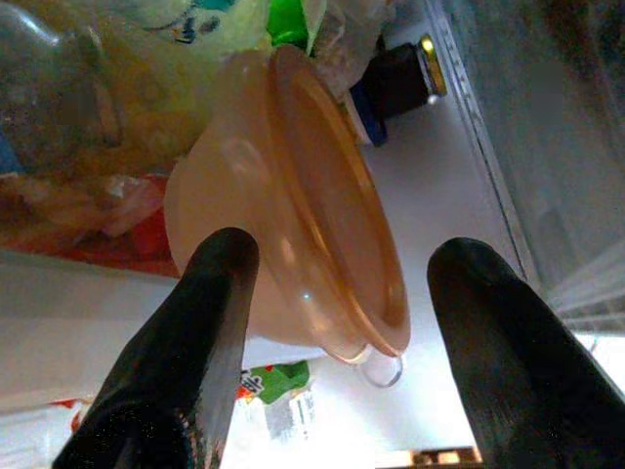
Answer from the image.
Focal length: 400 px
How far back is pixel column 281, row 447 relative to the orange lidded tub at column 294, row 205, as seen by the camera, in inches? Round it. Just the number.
14
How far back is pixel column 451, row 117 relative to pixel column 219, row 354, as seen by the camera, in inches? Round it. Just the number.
15
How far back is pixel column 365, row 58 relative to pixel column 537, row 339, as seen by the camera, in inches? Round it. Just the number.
11
